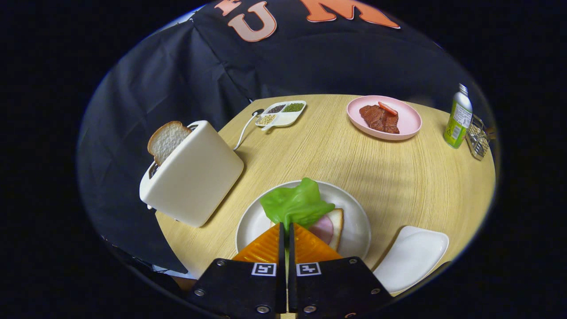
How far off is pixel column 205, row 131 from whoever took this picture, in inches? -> 9.2
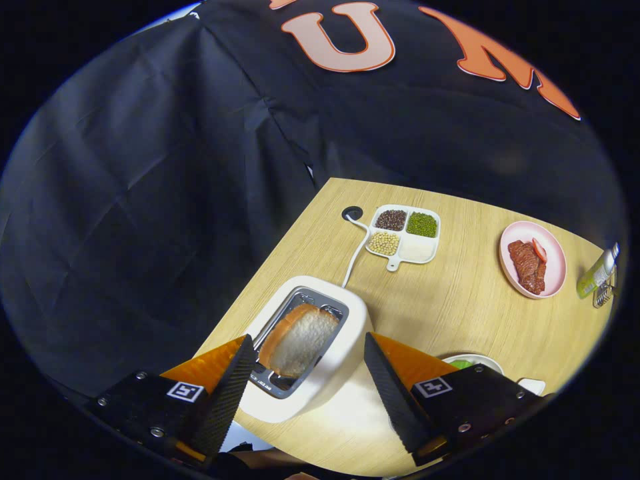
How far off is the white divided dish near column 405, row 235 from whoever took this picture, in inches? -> 17.9
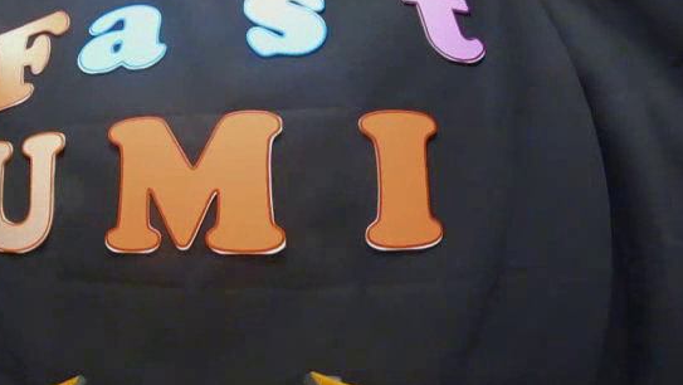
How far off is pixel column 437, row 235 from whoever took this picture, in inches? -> 33.8
